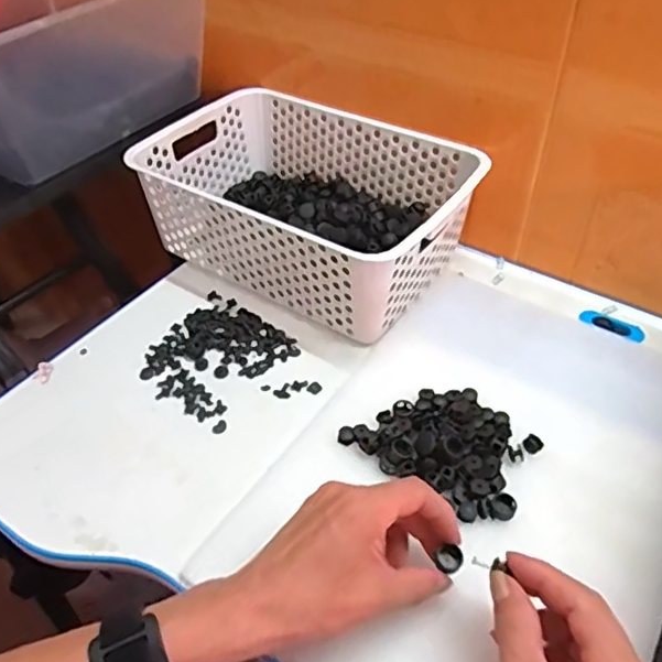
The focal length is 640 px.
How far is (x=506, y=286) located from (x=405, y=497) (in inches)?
12.83

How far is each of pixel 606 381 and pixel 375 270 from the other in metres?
0.216

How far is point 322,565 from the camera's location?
35.5 cm

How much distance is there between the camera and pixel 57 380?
1.860 ft

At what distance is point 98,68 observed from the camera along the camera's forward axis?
660mm

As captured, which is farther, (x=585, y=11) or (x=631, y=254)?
(x=631, y=254)

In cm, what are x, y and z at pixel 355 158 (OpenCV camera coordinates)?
(2.6, -19.0, 69.8)

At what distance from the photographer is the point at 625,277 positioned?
61.4 centimetres

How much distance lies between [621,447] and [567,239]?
0.222m

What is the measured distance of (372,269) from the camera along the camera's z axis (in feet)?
1.675

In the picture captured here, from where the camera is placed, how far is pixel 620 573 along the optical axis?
427 millimetres

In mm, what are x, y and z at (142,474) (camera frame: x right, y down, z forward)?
(-144, 109, 490)

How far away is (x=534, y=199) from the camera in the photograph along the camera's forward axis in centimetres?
62.1

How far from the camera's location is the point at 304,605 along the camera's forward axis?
1.142 feet

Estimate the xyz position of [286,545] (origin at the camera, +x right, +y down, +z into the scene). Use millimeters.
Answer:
(-25, 120, 364)

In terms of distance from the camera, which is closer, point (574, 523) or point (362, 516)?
point (362, 516)

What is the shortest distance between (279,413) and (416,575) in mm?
192

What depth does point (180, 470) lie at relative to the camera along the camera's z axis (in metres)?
0.491

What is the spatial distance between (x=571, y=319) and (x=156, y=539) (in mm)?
413

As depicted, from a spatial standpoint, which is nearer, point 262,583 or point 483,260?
point 262,583

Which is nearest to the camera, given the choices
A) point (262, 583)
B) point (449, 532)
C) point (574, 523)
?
point (262, 583)

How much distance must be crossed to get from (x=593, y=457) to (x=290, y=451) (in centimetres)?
22.6

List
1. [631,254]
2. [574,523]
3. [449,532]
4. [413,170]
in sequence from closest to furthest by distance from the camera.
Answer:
[449,532] → [574,523] → [631,254] → [413,170]
